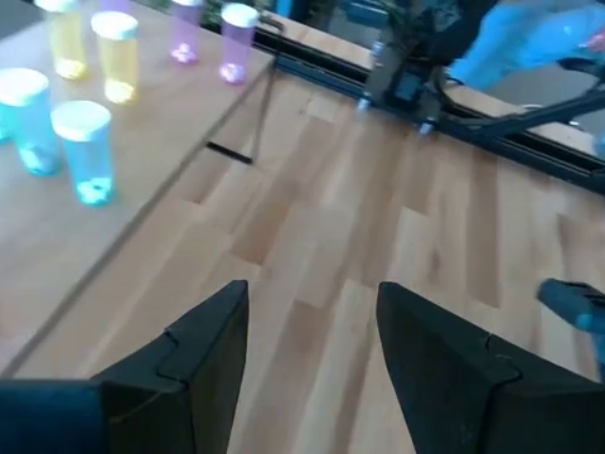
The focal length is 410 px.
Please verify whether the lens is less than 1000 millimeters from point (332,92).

Yes

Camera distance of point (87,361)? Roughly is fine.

324 millimeters

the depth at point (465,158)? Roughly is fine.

637 millimeters

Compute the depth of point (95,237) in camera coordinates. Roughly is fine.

232 millimeters

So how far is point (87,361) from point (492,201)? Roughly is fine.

534 millimeters

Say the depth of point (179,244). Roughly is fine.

416 millimeters

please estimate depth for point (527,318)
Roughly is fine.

466 millimeters

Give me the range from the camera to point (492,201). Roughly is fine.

586 millimeters

